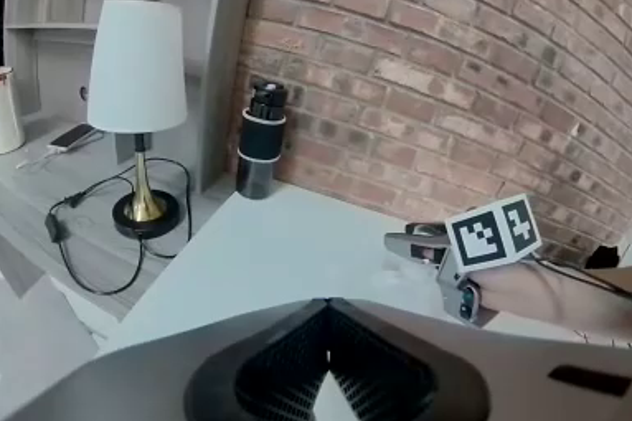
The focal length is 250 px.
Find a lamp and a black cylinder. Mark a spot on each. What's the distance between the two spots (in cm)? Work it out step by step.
Lamp: pixel (139, 71), depth ~ 26.7 cm
Black cylinder: pixel (264, 116), depth ~ 46.5 cm
Difference in the image plane ~ 12.7 cm
Depth difference = 46.5 - 26.7 = 19.8 cm
Straight-line distance = sqrt(difference in the image plane**2 + depth difference**2) = sqrt(12.7**2 + 19.8**2) = 23.5 cm
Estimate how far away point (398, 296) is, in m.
0.424
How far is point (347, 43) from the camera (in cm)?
49.1
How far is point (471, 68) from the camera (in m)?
0.472
